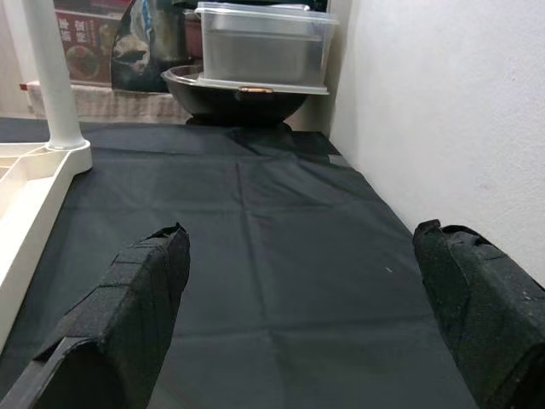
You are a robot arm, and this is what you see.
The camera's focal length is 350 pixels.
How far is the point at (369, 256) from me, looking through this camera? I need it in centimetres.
38.0 centimetres
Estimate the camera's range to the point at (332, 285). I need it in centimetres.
33.1 centimetres
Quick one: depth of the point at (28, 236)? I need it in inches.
12.3 inches
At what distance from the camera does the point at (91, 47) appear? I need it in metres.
0.993 metres
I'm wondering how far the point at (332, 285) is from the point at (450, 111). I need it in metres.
0.237 metres
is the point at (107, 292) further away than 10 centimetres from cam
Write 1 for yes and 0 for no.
0
